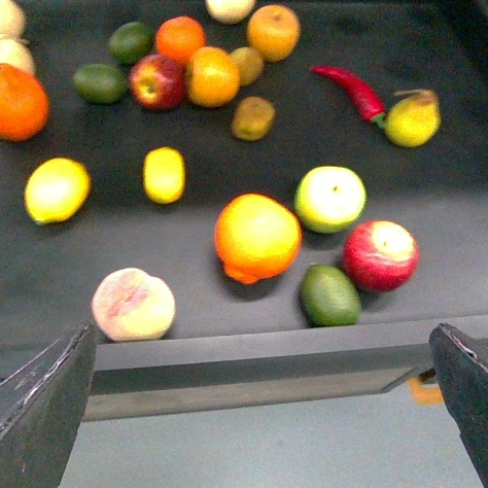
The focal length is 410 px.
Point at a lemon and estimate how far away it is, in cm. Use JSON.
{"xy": [58, 188], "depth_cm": 47.2}
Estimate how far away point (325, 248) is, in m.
0.495
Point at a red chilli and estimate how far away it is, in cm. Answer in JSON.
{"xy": [369, 104], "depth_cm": 62.7}
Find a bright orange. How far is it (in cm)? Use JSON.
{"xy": [7, 99], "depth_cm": 50.8}
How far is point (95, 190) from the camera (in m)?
0.527
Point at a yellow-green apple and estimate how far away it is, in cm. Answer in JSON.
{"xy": [330, 195], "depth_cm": 47.4}
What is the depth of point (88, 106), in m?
0.602
